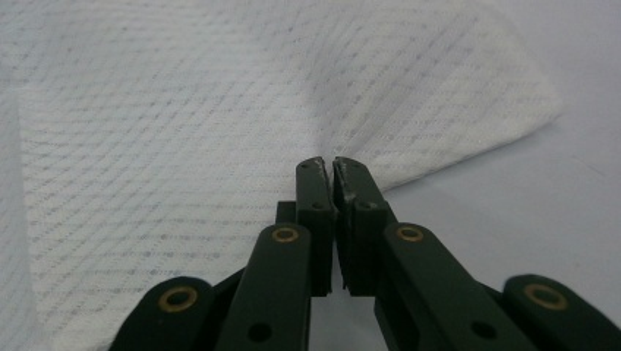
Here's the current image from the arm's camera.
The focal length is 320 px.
> Which is further off, point <604, 205> or point <172, 21>?
point <172, 21>
> Under 0.24 meters from the camera, point <147, 82>?
yes
> How much distance lies between point <145, 303> and point <120, 234>, point to point?
around 0.075 meters
> I'm trying to figure out if point <145, 303> or point <141, 157> is closer to the camera. Which?
point <145, 303>
> does point <46, 94> sit closer to the lens than point <120, 234> does
no
